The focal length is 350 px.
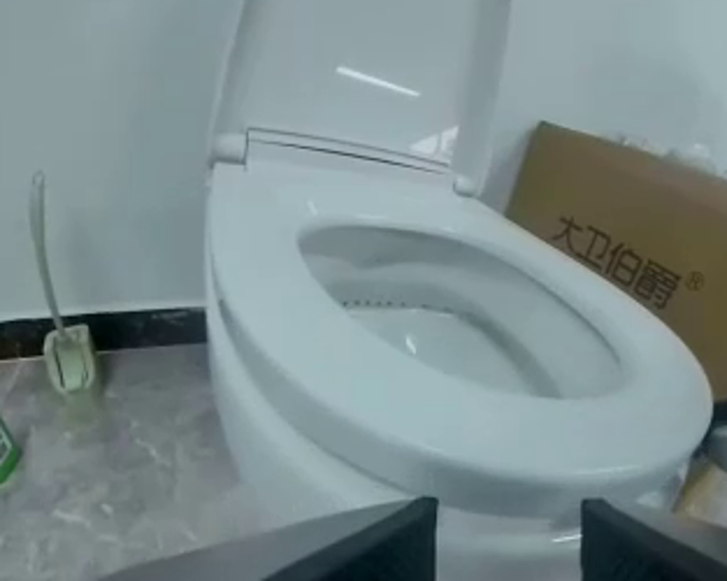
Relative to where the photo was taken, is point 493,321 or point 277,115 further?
point 277,115

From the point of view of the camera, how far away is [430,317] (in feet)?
1.571

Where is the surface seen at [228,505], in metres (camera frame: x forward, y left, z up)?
(0.515, 0.231, -0.320)

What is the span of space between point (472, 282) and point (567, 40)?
31.36 inches

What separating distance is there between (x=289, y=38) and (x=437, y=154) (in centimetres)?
26.6

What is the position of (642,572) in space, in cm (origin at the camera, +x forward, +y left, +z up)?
(4.1, -5.1, -5.8)

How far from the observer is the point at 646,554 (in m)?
0.041

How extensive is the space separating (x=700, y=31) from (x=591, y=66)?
60.5 centimetres

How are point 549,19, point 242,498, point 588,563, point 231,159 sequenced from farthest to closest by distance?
point 549,19 > point 242,498 > point 231,159 > point 588,563

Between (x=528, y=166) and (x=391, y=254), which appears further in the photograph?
(x=528, y=166)

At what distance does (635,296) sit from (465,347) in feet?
1.297

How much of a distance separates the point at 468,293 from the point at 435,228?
0.095 m

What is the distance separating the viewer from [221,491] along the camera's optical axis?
21.09 inches

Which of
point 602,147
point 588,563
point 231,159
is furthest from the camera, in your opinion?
point 602,147

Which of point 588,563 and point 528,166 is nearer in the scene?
point 588,563

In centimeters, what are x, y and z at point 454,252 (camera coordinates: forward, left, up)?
(41.9, -10.7, 4.8)

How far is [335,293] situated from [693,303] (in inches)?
22.81

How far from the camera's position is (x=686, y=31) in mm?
729

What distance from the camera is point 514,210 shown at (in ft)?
2.894

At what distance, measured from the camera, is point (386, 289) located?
1.544ft

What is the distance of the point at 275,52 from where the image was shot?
17.14 inches

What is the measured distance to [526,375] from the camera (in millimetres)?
347

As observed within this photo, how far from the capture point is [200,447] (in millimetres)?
606
